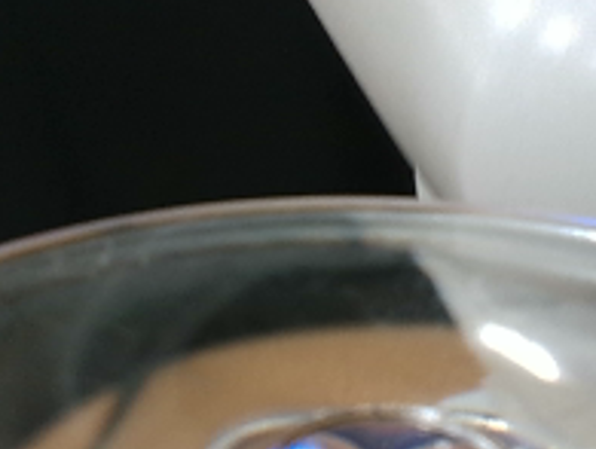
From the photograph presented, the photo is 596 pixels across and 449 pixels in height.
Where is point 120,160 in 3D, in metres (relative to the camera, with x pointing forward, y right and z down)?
(0.638, -0.121, -0.044)

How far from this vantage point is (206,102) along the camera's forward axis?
62.3 cm

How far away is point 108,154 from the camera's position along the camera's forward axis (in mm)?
636

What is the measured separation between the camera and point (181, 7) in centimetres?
60.3

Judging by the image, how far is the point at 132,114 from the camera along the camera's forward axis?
622mm

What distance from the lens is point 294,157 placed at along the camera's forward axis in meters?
0.646

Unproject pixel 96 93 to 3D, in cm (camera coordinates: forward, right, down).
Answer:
(61.5, -13.2, -8.6)

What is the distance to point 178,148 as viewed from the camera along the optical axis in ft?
2.086

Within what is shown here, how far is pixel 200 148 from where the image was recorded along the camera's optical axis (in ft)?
2.090

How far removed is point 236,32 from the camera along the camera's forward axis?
609 millimetres

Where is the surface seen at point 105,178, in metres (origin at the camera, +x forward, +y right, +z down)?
(0.645, -0.133, -0.032)

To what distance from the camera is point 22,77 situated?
0.611 m
